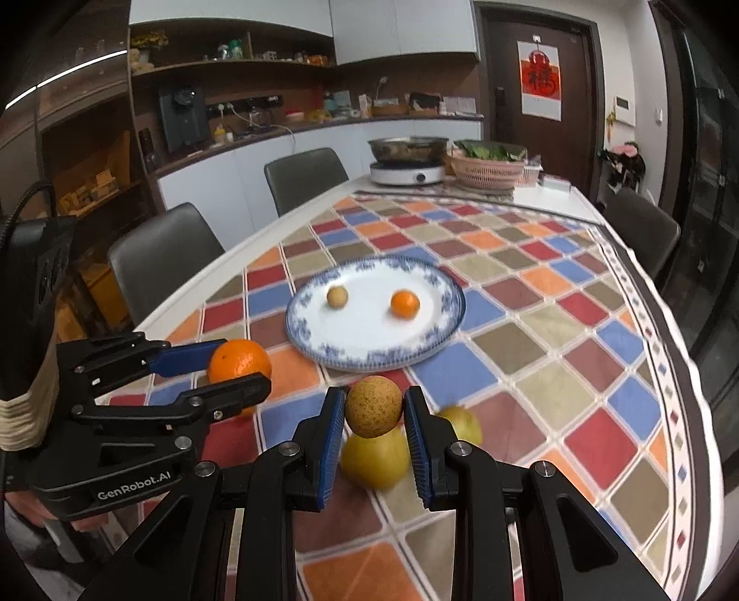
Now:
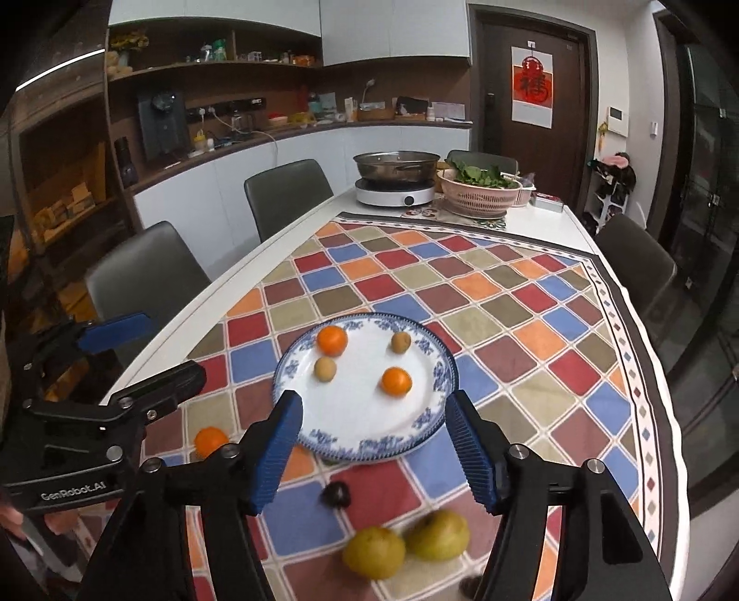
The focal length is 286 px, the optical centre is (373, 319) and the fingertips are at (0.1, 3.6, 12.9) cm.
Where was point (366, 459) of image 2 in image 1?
[373, 366]
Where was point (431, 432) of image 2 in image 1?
[438, 343]
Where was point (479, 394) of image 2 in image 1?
[485, 318]
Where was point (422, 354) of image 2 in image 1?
[430, 287]
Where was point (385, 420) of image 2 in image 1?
[393, 336]
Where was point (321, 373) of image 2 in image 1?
[333, 300]
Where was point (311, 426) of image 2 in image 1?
[320, 341]
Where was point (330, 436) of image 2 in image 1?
[337, 348]
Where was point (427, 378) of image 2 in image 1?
[435, 304]
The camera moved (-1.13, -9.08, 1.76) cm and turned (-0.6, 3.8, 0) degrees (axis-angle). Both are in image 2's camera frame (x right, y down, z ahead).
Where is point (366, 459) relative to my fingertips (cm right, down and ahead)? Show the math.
In image 1: (373, 366)
Lens distortion: too large to triangulate
Depth by eye ≈ 24.5 cm
Right of the camera ≈ -0.7 cm
Down from the camera ≈ 13.1 cm
Offset = (right, down, depth) - fingertips = (-0.7, 13.1, 24.5) - (0.1, 3.6, 12.9) = (-0.8, 9.5, 11.6) cm
Would the fingertips close on that exact spot? no
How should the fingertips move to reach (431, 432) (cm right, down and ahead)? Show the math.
In image 1: (438, 343)
Lens distortion: too large to triangulate
Depth by eye ≈ 26.2 cm
Right of the camera ≈ 5.7 cm
Down from the camera ≈ 11.2 cm
Offset = (right, down, depth) - fingertips = (5.7, 11.2, 26.2) - (0.1, 3.6, 12.9) = (5.6, 7.6, 13.3) cm
Would the fingertips close on that exact spot? no
